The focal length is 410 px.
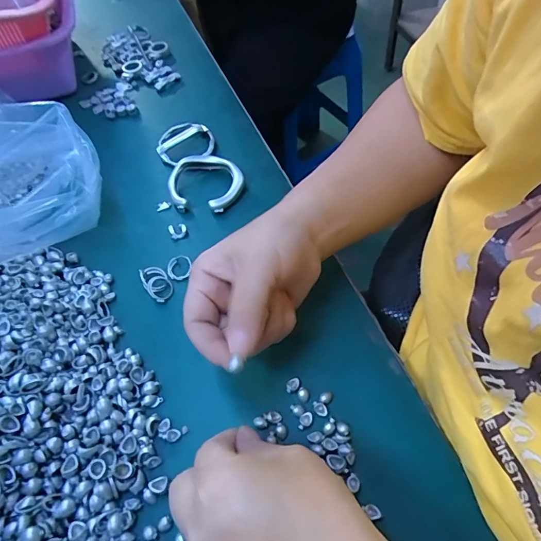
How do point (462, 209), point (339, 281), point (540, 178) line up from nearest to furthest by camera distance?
point (540, 178), point (462, 209), point (339, 281)

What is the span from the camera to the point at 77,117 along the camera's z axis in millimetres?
484

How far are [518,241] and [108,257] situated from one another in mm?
310

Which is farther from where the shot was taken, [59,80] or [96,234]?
[59,80]

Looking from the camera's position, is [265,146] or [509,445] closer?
[509,445]

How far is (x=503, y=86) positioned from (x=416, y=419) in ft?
0.662

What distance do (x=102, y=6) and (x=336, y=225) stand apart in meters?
0.516

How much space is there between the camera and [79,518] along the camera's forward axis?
24.6 centimetres

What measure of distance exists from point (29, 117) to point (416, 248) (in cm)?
36.3

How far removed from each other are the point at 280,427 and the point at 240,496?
0.302 ft

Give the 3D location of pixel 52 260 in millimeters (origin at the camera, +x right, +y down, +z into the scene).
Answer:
(-190, -9, 360)

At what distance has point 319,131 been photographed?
56.66 inches

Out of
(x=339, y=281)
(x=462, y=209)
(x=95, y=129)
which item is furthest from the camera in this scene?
(x=95, y=129)

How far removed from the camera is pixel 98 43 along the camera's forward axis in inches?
21.45

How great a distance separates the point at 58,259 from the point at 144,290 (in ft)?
0.279

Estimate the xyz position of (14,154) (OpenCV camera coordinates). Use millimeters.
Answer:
(-239, -108, 385)

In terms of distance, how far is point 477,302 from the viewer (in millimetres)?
191

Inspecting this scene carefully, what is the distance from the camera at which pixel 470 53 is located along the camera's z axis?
0.223m

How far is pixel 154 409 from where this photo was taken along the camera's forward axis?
28.6 cm

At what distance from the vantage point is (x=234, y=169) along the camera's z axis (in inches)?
15.36

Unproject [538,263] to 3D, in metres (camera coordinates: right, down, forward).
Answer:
(0.110, -0.003, 0.169)

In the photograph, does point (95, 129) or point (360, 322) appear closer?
point (360, 322)

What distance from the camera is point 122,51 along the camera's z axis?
0.533 metres
